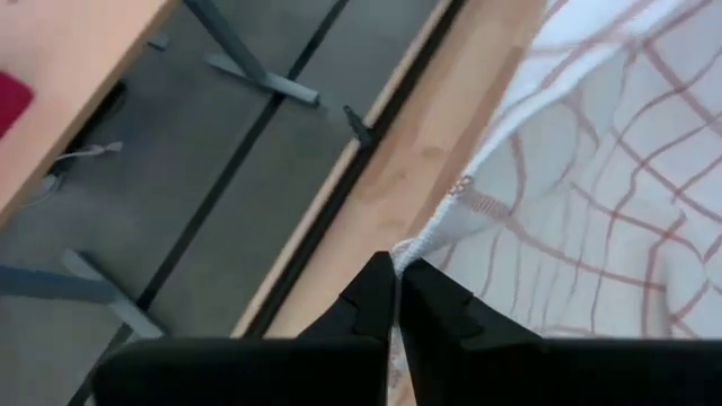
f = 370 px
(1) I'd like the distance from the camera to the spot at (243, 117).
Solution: approximately 1.885 metres
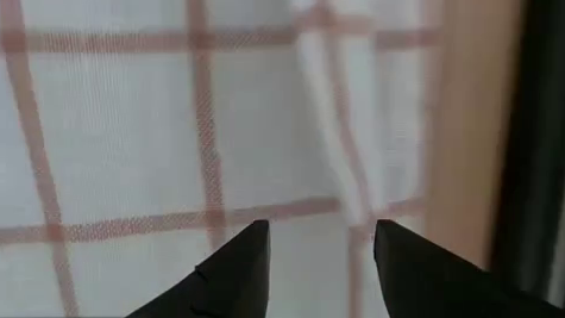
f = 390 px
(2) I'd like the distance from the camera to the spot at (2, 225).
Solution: approximately 0.135 metres
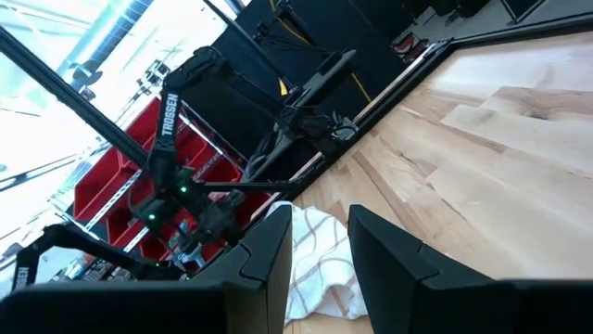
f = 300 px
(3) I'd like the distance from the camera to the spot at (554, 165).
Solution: approximately 0.285 metres
